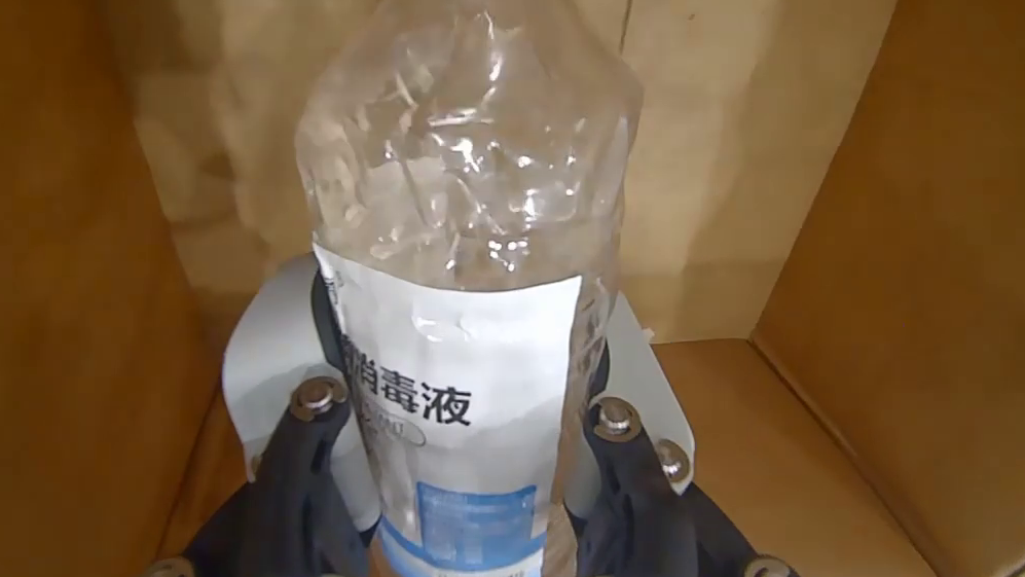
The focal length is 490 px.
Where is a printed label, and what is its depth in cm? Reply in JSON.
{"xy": [460, 379], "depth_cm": 7.9}
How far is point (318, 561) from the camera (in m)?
0.07
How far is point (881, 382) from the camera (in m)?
0.20
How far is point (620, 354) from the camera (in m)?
0.11
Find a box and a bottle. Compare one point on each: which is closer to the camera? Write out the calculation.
Box: at (875, 9), depth ≈ 18.0 cm
Bottle: at (464, 141), depth ≈ 6.6 cm
Comparison: 6.6 < 18.0
Answer: bottle
